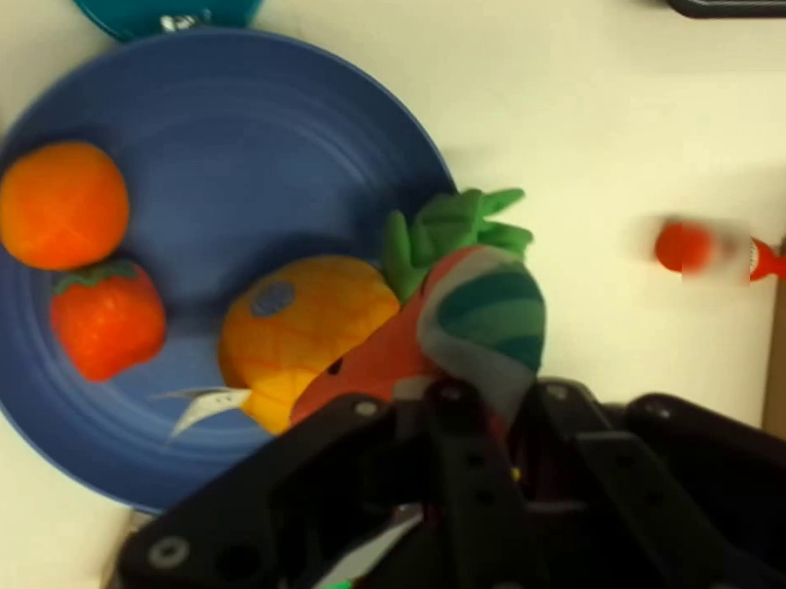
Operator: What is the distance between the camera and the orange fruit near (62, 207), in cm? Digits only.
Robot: 25.7
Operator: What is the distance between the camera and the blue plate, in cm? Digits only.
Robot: 31.3
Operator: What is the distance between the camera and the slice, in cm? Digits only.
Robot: 13.9
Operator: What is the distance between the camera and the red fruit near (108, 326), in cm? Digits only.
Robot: 28.1
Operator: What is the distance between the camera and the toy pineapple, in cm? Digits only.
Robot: 26.8
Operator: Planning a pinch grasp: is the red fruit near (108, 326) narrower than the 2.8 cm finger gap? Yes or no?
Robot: No.
